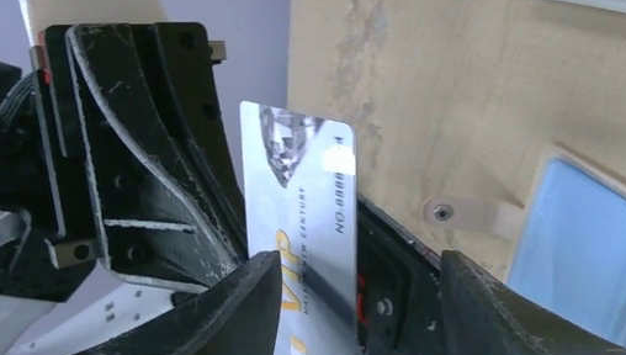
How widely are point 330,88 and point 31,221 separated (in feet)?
1.00

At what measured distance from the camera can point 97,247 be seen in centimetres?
23.1

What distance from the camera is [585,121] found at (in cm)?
23.8

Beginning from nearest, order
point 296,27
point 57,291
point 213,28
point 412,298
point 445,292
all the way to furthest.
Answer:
point 445,292
point 412,298
point 57,291
point 296,27
point 213,28

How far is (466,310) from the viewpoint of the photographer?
4.10 inches

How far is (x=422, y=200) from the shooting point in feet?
1.25

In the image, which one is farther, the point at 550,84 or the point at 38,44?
the point at 550,84

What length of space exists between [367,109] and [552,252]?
0.754 feet

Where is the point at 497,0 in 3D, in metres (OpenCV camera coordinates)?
(0.104, -0.100, 0.291)

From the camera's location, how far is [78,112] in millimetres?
216

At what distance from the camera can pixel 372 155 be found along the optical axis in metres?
0.45

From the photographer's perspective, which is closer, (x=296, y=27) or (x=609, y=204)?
(x=609, y=204)

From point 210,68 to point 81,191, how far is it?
0.242ft

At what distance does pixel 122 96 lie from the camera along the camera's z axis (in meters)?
0.20

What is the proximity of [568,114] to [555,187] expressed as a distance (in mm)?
37

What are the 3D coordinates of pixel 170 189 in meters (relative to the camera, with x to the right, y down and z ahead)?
(-0.049, 0.004, 0.192)

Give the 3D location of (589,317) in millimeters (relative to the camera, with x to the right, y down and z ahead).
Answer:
(128, 65, 236)

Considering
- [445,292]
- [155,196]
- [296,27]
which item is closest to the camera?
[445,292]

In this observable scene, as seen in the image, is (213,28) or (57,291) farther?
(213,28)

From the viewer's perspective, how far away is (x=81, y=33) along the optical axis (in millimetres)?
206

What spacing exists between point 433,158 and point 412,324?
0.23m

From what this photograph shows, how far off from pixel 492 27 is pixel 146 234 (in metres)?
0.21

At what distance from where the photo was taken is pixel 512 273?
27.7 centimetres
